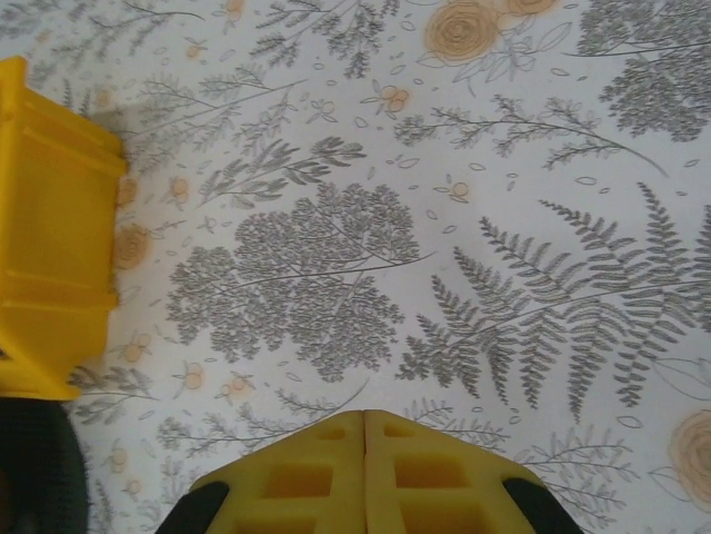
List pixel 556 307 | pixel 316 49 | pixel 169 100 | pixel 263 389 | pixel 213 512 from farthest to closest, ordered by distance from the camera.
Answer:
1. pixel 169 100
2. pixel 316 49
3. pixel 263 389
4. pixel 556 307
5. pixel 213 512

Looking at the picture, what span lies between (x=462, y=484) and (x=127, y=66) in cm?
35.4

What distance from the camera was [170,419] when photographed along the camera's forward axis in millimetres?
249

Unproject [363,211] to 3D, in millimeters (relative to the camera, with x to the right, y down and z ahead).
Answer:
(3, -30, 237)

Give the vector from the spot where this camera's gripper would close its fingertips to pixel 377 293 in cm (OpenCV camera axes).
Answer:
(0.8, -2.2, 13.3)

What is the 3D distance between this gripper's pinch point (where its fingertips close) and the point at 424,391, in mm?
124

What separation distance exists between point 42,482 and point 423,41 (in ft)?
1.120

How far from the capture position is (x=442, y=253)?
220 millimetres

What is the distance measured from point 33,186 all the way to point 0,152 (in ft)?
0.066

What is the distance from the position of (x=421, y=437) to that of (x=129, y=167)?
11.41 inches

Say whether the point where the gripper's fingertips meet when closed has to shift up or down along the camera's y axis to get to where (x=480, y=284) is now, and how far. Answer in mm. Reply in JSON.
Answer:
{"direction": "up", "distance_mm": 27}

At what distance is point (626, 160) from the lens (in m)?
0.202

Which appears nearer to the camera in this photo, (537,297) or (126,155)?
(537,297)

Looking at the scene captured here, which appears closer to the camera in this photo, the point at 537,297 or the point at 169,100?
the point at 537,297

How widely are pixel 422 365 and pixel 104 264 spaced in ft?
0.683

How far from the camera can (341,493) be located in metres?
0.061

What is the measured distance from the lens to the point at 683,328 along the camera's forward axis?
184 millimetres

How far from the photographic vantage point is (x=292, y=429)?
0.226m

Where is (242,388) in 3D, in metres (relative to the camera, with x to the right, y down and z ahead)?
(-0.064, 0.067, 0.239)

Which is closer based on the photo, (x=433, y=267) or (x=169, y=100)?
(x=433, y=267)

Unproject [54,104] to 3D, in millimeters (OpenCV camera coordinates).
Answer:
(-172, -92, 243)

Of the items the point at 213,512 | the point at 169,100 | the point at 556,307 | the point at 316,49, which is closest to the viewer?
the point at 213,512

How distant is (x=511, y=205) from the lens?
21.4 centimetres

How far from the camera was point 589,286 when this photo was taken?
0.648ft

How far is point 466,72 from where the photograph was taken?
234mm

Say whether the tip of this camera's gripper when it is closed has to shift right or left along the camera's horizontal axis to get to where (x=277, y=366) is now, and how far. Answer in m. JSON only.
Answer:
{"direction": "left", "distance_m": 0.045}

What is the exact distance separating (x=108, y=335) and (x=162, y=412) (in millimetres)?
64
